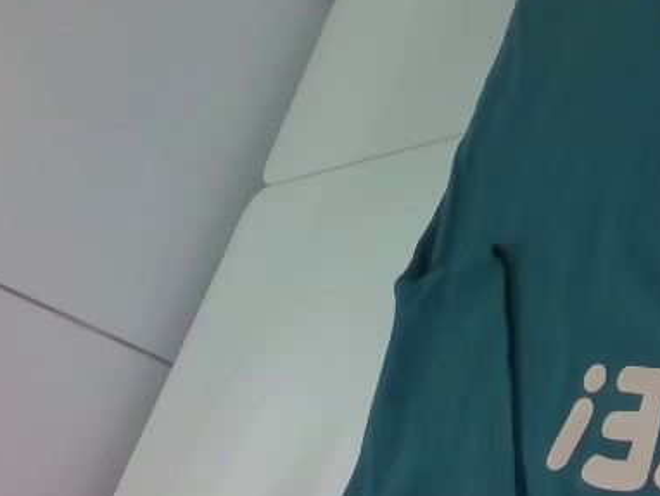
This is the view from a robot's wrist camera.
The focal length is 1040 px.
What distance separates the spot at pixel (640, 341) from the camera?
That's 17.6in.
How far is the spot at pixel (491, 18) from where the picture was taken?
Estimated at 28.0in.
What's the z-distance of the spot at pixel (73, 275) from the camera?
It's roughly 35.3in from the lens.
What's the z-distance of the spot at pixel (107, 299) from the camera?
Around 35.9in.
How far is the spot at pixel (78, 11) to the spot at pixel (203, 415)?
Estimated: 14.2in.
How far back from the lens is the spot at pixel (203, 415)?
Somewhere near 31.5in.
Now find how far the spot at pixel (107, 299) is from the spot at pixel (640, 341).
They're about 22.2in apart.
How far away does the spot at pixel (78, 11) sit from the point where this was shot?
Depth: 35.4in.
